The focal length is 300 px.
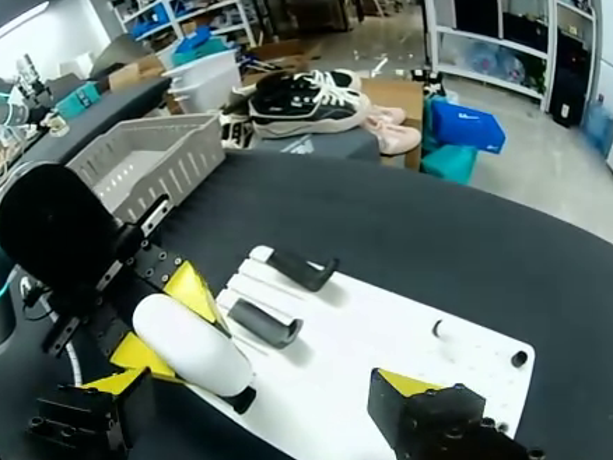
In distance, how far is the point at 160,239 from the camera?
0.36 metres

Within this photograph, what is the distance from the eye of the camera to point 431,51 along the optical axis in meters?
2.35

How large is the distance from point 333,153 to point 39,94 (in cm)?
190.8

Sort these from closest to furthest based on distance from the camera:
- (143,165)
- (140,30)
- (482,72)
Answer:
(143,165) → (482,72) → (140,30)

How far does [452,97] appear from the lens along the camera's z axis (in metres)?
1.37

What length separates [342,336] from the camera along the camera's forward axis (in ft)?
0.76

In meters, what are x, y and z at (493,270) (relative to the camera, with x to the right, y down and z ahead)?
(0.192, 0.034, 0.255)

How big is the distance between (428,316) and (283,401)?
0.14 metres

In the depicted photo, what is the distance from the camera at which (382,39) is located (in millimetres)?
3588

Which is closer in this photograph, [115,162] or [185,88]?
[115,162]

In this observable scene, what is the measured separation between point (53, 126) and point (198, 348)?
1.72m

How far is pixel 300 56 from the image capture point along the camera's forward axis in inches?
92.64

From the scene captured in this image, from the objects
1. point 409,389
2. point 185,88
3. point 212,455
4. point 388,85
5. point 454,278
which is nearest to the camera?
point 409,389

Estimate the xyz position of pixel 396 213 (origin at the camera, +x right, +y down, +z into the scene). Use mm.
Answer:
(103, -21, 326)

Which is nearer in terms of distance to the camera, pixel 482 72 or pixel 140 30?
pixel 482 72

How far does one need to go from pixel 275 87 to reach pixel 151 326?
0.72 meters

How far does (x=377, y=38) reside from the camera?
12.027 ft

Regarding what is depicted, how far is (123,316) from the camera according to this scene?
13.4cm

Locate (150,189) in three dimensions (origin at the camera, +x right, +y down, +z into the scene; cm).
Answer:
(-20.2, -5.8, 34.8)

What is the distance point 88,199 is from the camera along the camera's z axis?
5.71 inches

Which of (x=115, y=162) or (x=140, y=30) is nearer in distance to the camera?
(x=115, y=162)

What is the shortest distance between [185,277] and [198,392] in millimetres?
143

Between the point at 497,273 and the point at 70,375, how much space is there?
48.7 cm
